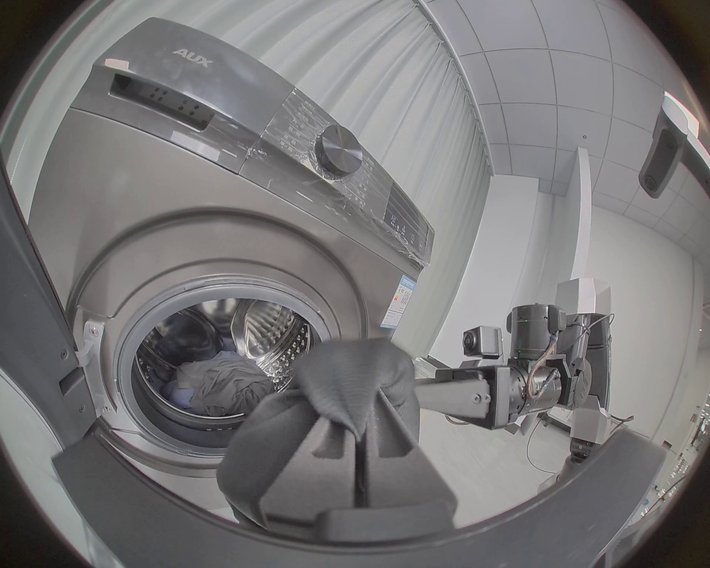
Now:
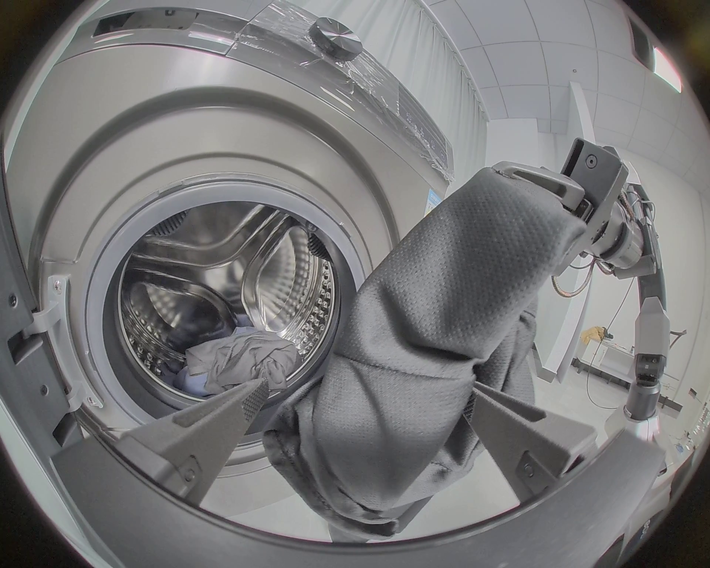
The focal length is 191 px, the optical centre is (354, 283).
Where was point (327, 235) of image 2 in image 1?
[305, 319]
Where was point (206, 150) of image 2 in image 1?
[220, 257]
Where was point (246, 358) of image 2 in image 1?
[230, 387]
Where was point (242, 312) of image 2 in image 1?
[228, 336]
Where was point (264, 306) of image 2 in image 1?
[248, 332]
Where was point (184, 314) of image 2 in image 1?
[176, 329]
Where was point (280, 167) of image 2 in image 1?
[276, 270]
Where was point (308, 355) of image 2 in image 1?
[281, 385]
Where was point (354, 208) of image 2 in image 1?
[331, 297]
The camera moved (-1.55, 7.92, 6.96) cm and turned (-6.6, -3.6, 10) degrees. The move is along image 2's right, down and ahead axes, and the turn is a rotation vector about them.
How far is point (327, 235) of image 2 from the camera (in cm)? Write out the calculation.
Same point in image 1: (305, 319)
Lens distortion: small
Without the rotation = (305, 319) rotated by (6.6, 3.6, -10) degrees = (323, 303)
Disparity in y = 303 − 235 = 68 px
Pixels from centre = 303 − 283 = 20 px
Depth = (focal length × move down − pixels from centre × move ahead) / disparity = (191 × 7.92 − 20 × 6.96) / 68 = (1512.72 − 139.2) / 68 = 1373.52 / 68 = 20.2 cm
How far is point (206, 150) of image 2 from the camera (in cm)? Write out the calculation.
Same point in image 1: (220, 257)
Lens distortion: too large to triangulate
Depth by eye ≈ 10.6 cm
